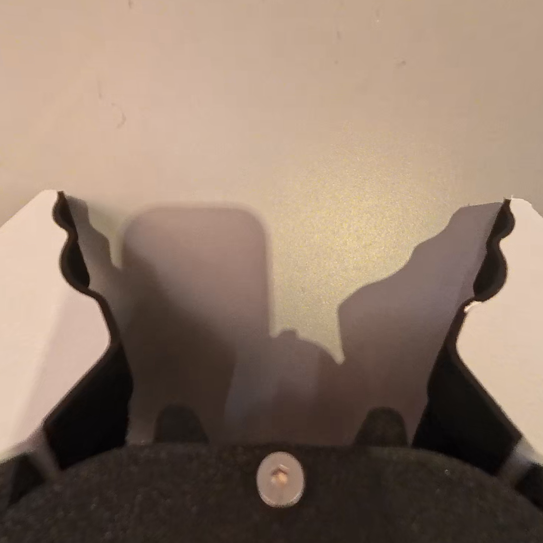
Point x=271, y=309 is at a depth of 0.134 meters.
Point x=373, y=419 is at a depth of 0.063 meters.
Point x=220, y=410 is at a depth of 0.136 meters.
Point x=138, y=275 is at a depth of 0.134 meters.
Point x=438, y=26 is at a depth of 0.126 meters.
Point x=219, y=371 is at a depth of 0.136 meters.
